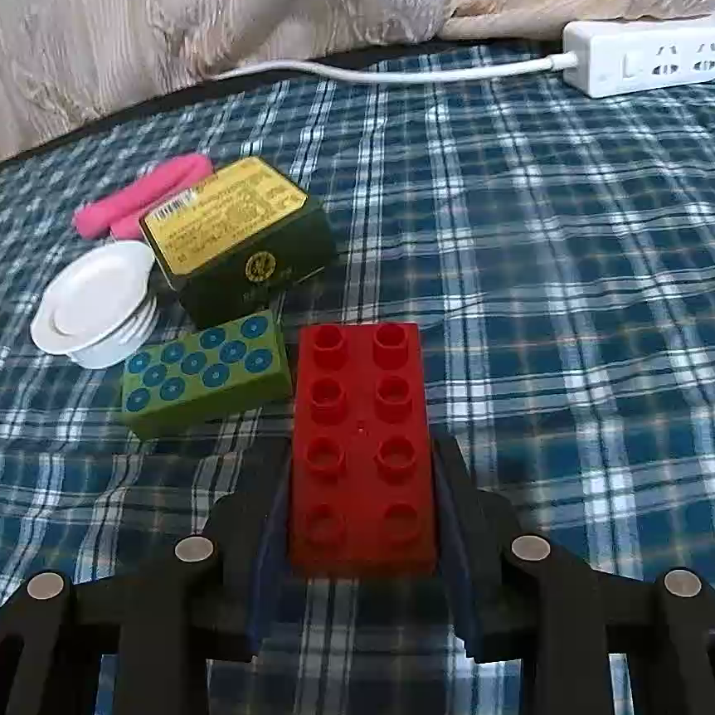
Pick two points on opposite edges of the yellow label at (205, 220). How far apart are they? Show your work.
Real span ≈ 5.8 cm
Endpoints: (158, 248), (281, 176)
Span in pixels = √((281 - 158)² + (248 - 176)²) = 143 px
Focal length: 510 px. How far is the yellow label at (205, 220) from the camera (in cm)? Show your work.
Distance = focal length · real span / span in pixels = 510 · 5.8 / 143 = 20.7 cm
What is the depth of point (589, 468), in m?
0.131
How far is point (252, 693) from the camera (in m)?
0.105
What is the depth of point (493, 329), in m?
0.171
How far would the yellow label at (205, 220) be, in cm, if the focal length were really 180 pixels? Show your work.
Distance = focal length · real span / span in pixels = 180 · 5.8 / 143 = 7.3 cm
